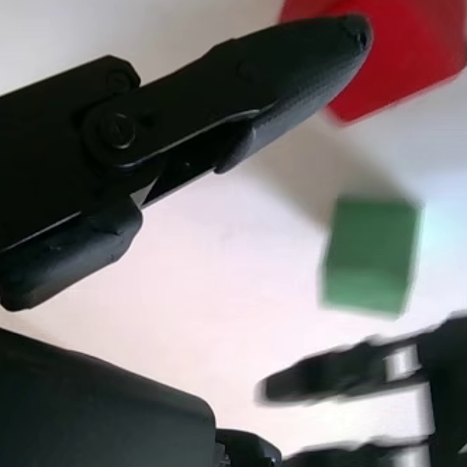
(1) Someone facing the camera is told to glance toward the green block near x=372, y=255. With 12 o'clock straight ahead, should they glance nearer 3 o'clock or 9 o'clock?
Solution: 9 o'clock.
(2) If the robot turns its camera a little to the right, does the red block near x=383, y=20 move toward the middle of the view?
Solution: Yes.
